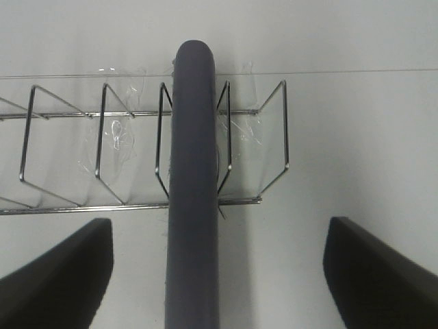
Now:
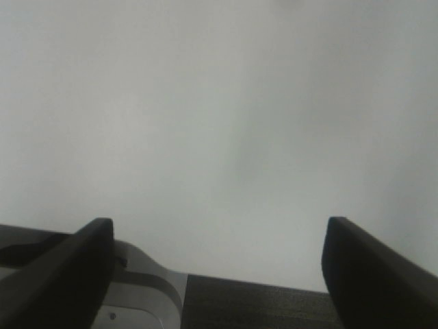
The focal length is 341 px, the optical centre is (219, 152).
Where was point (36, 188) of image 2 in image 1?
out of view
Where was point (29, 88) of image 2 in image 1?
out of view
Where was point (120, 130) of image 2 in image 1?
out of view
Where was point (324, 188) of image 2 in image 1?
out of view
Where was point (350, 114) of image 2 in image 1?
out of view
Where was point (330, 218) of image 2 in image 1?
on the gripper
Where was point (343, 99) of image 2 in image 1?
out of view
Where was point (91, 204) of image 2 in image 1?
out of view
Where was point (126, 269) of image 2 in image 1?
out of view
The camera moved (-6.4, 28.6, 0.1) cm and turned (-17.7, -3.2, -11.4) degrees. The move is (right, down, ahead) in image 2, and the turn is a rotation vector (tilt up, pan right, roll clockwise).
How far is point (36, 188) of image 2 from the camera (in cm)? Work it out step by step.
In image 1: out of view, so can't triangulate
Depth: about 32.4 cm
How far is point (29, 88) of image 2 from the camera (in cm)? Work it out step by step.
In image 1: out of view, so can't triangulate
Depth: about 31.3 cm
